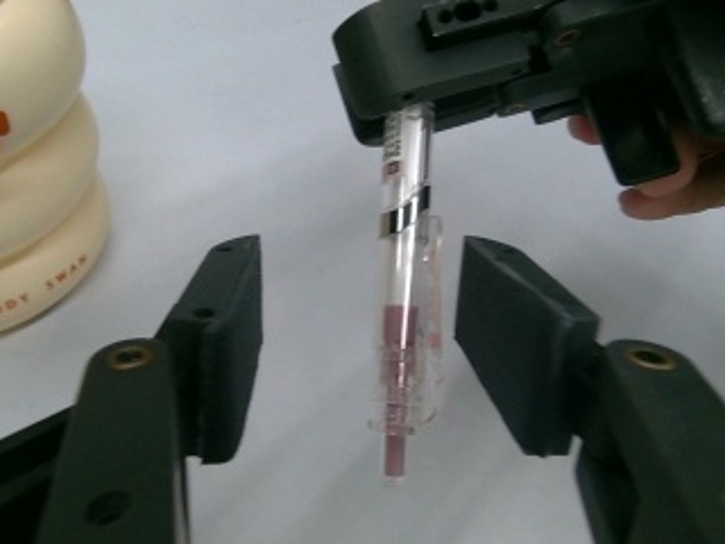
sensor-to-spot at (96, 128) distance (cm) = 16
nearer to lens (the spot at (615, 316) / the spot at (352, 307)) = spot at (352, 307)
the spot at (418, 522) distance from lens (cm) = 16
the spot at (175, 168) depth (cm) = 23
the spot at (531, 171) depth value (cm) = 31
